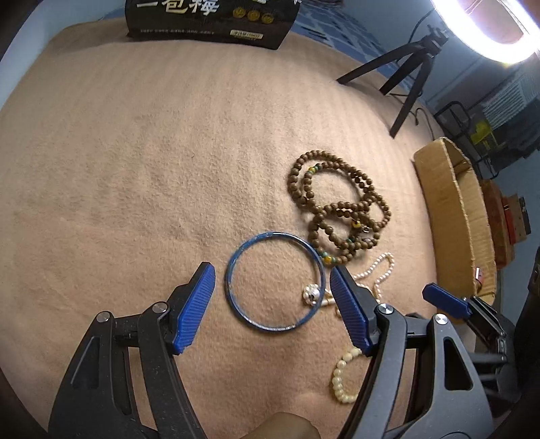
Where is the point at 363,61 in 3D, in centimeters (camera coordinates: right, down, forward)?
(24.0, -39.0, 39.0)

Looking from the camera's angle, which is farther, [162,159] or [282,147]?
[282,147]

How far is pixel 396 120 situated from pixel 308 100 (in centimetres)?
15.4

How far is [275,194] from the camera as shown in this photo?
157mm

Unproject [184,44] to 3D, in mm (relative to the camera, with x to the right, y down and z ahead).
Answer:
(-113, -222, 188)

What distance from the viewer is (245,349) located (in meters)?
0.11

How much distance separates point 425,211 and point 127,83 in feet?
1.29

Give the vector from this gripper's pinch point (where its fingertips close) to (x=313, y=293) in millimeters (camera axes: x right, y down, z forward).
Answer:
(31, 24, 9)

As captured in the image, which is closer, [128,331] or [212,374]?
[128,331]

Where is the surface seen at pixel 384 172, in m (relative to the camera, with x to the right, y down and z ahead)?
(0.136, -0.049, 0.219)

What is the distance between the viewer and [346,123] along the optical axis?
224 millimetres

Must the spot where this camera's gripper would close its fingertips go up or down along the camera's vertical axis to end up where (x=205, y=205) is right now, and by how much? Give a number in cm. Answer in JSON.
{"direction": "up", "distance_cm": 4.0}

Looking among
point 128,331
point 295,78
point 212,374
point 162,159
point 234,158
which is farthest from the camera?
point 295,78

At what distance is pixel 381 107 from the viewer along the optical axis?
0.944 feet

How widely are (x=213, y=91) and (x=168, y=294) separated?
0.594 ft

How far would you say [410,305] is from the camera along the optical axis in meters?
0.17

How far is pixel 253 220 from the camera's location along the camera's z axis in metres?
0.14

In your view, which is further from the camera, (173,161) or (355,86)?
(355,86)

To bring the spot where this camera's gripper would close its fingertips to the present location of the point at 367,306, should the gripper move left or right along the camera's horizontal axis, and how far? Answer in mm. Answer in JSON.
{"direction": "right", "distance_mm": 42}

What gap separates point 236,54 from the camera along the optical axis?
208mm

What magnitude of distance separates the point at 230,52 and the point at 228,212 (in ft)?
0.72

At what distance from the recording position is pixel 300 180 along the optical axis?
16.9 centimetres

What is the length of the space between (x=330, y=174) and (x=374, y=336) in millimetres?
148

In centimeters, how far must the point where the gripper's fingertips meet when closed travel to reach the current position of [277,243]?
2.1

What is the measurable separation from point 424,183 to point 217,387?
0.33 meters

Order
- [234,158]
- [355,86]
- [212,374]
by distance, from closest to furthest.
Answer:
[212,374] < [234,158] < [355,86]

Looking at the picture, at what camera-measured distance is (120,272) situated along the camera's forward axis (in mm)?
103
